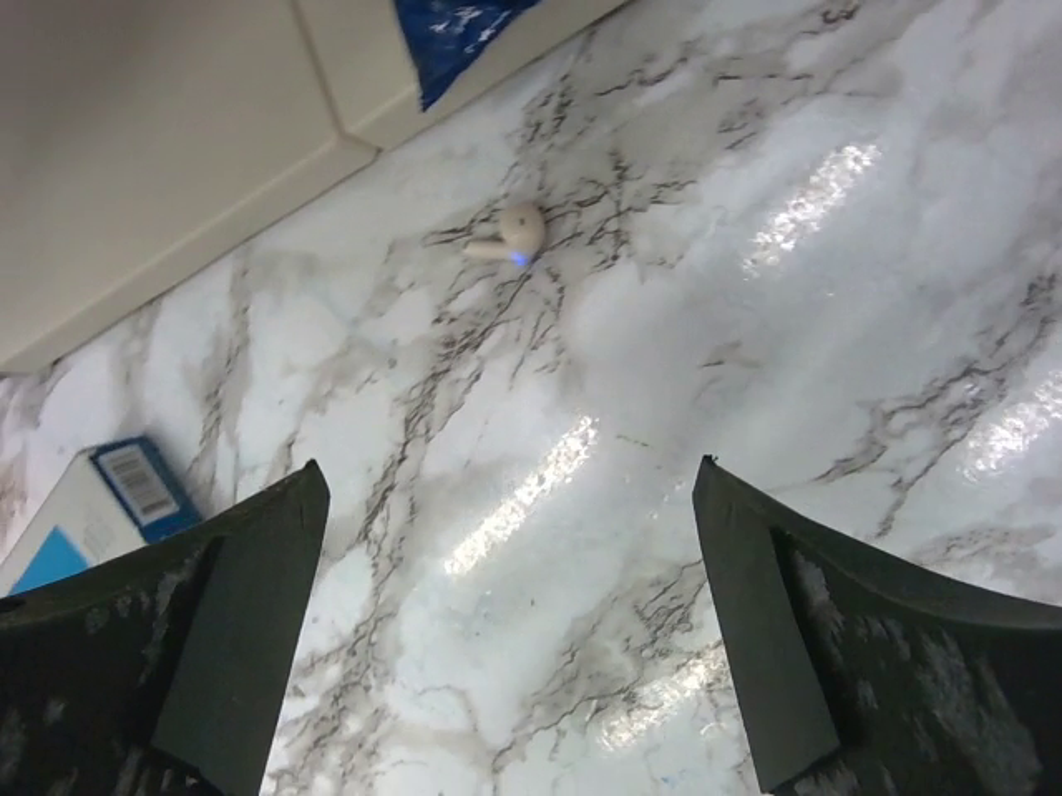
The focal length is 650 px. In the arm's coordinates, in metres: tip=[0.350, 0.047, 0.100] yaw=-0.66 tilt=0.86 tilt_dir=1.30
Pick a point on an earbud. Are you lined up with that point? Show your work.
Earbud: pixel (521, 224)
Going straight down, the gripper lands at: (616, 436)
Offset right in the picture: about -0.028 m
Offset up in the picture: about 0.072 m
Picture right, in the arm's axes = (cos(yaw), sin(yaw)) = (cos(-0.66), sin(-0.66)) = (0.790, -0.613)
Picture up, in the arm's axes = (-sin(yaw), cos(yaw)) = (0.613, 0.790)
Move = offset right * picture right + offset up * picture up = -0.028 * (0.790, -0.613) + 0.072 * (0.613, 0.790) = (0.022, 0.074) m
Target = tip + move = (0.350, 0.047) + (0.022, 0.074) = (0.372, 0.121) m
Length of the move = sqrt(0.022^2 + 0.074^2) = 0.077 m
Lined up (within 0.02 m)? 0.077 >= 0.02, so no
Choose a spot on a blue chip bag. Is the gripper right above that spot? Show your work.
Blue chip bag: pixel (448, 32)
Going straight down, the gripper lands at: (616, 436)
Offset right in the picture: about -0.037 m
Offset up in the picture: about 0.123 m
Picture right, in the arm's axes = (cos(yaw), sin(yaw)) = (cos(-0.66), sin(-0.66)) = (0.790, -0.613)
Picture up, in the arm's axes = (-sin(yaw), cos(yaw)) = (0.613, 0.790)
Move = offset right * picture right + offset up * picture up = -0.037 * (0.790, -0.613) + 0.123 * (0.613, 0.790) = (0.046, 0.120) m
Target = tip + move = (0.350, 0.047) + (0.046, 0.120) = (0.396, 0.167) m
Length of the move = sqrt(0.046^2 + 0.120^2) = 0.129 m
Lined up (within 0.02 m)? 0.129 >= 0.02, so no
